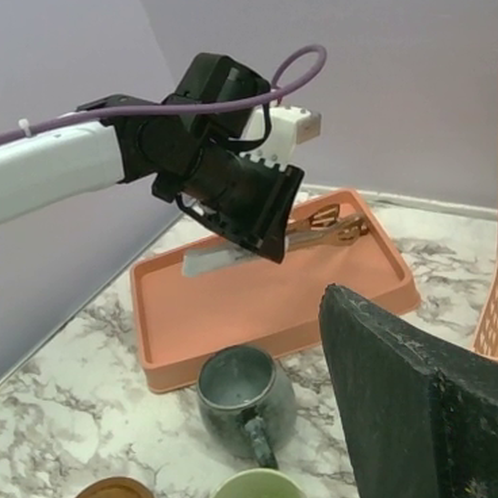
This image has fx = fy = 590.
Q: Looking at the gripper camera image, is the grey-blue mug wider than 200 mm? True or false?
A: false
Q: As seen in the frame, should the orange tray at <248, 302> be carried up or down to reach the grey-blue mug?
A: down
